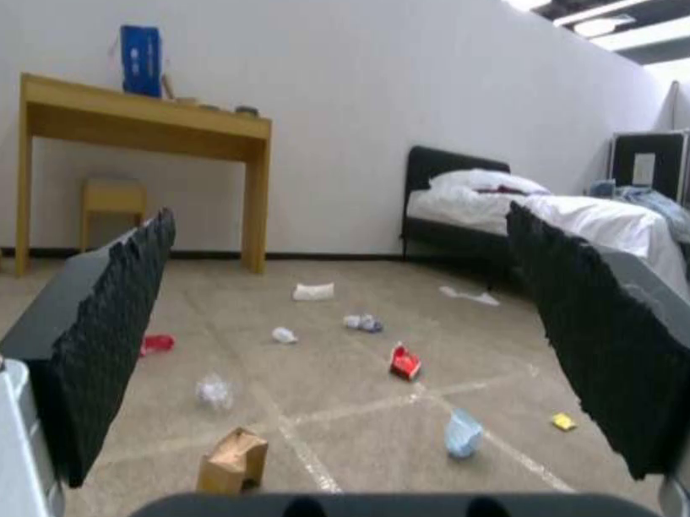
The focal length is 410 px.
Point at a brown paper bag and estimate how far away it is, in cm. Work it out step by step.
Position in the image: (234, 465)
Edge pixels: (202, 456), (264, 467)
Span in pixels = √((264 - 202)² + (467 - 456)²) = 63 px
True span ≈ 13.1 cm
Distance = focal length · true span / span in pixels = 410 · 13.1 / 63 = 85.3 cm
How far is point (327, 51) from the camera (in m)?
3.35
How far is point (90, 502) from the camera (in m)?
0.79
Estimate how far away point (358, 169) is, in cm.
357.7
